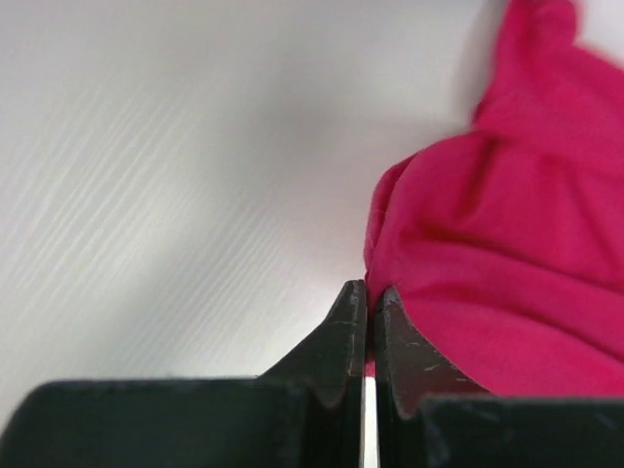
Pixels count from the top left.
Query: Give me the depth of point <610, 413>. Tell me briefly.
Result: I'd say 3.0 cm.
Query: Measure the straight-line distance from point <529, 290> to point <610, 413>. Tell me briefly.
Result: It's about 27.6 cm.
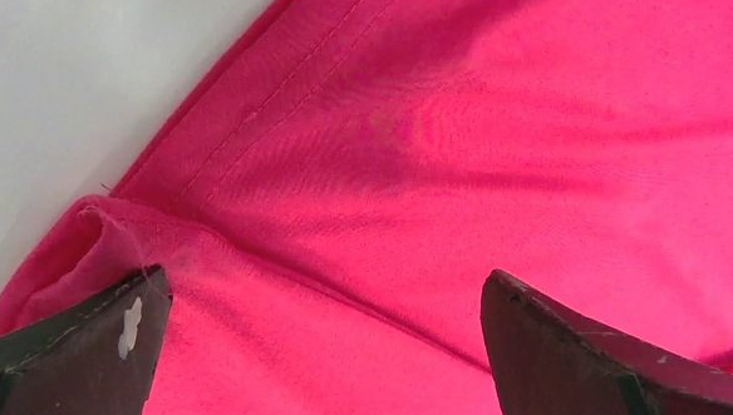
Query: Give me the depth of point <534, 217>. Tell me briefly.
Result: I'd say 22.0 cm.
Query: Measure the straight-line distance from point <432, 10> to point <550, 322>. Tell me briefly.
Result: It's about 9.6 cm.
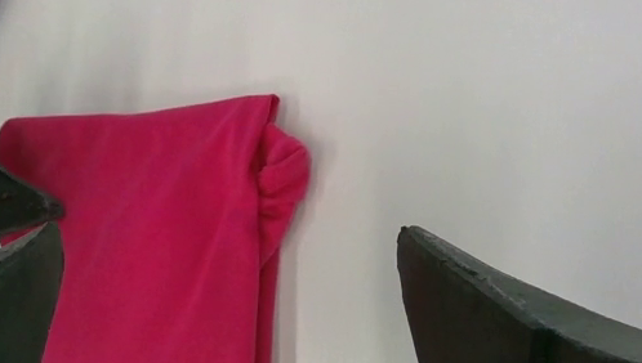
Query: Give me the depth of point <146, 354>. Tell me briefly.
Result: I'd say 32.8 cm.
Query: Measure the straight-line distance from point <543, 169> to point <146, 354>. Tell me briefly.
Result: It's about 24.2 cm.
